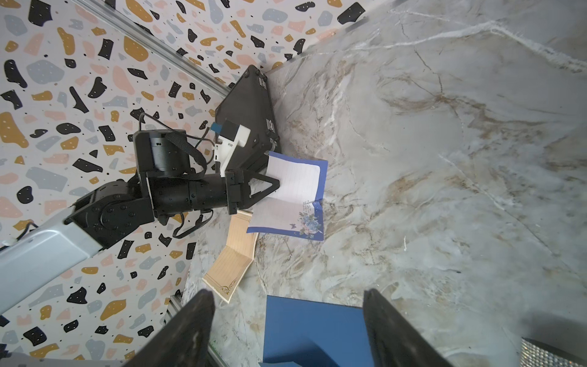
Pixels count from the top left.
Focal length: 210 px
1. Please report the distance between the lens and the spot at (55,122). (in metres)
That's 0.522 m.
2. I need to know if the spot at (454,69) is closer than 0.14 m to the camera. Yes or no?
No
